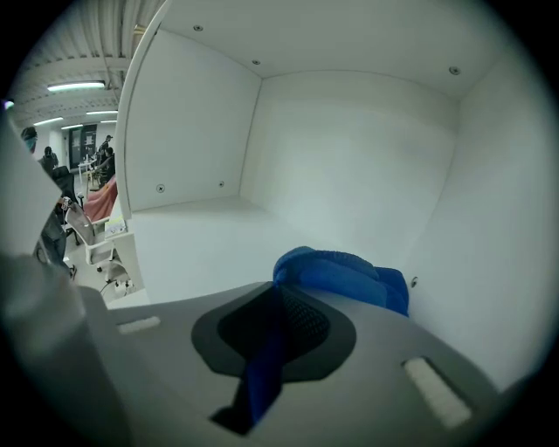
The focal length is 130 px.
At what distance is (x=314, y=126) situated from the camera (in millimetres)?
200

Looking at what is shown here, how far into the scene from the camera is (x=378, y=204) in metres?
0.172

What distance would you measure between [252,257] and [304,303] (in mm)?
108

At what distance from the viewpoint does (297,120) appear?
21.4 centimetres

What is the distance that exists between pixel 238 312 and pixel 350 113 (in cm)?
27.8

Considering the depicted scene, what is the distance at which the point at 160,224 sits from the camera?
16.5 centimetres

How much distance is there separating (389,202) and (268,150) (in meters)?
0.247

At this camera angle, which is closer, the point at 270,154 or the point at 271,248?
the point at 271,248

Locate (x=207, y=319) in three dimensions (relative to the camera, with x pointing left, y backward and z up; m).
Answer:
(0.033, -0.049, -0.046)

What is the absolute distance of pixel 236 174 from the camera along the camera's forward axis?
0.306 m

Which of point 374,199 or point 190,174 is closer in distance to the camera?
point 374,199

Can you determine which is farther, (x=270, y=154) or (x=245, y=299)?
(x=270, y=154)

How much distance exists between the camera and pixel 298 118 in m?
0.212

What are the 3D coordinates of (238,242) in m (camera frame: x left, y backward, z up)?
(0.059, -0.190, -0.032)

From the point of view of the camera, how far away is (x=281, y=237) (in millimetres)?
227

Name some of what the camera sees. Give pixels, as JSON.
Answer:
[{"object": "blue cloth", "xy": [341, 276]}]

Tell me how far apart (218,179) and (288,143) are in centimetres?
17.1

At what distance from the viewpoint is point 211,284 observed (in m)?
0.120
